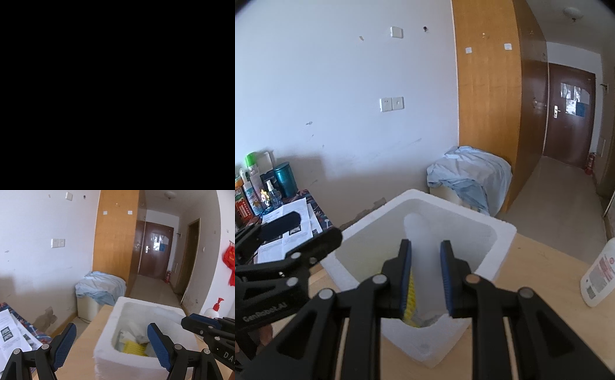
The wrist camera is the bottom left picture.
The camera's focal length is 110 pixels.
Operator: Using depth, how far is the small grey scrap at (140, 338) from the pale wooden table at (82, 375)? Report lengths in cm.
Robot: 18.0 cm
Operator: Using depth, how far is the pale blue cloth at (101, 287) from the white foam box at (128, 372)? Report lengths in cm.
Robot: 121.1 cm
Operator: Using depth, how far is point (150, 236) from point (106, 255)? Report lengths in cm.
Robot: 266.6 cm
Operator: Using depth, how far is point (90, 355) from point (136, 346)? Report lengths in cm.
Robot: 13.7 cm
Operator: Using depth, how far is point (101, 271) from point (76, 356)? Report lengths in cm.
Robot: 152.1 cm
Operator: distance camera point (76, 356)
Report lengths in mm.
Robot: 246 mm
